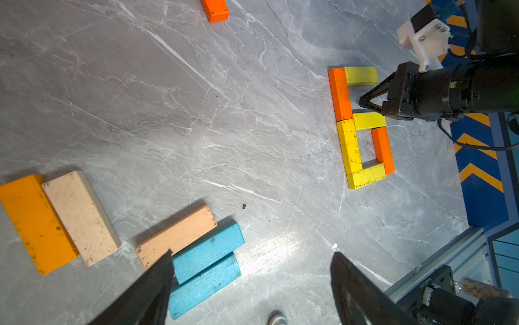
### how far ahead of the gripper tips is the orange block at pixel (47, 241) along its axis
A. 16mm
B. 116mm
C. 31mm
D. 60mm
D

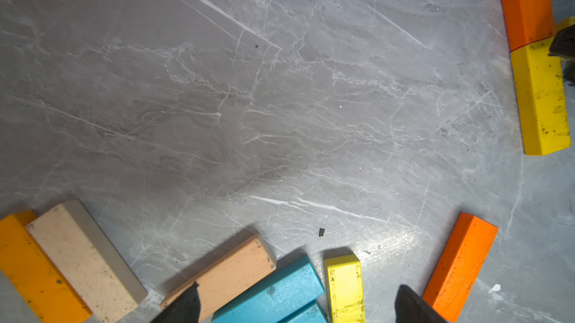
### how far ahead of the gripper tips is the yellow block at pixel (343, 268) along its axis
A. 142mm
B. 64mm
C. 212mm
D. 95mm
B

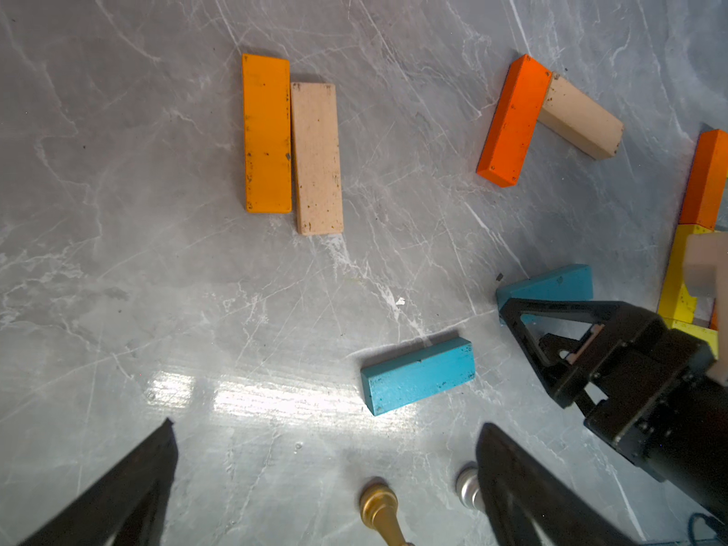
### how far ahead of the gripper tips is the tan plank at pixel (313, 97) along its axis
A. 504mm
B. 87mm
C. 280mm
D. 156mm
D

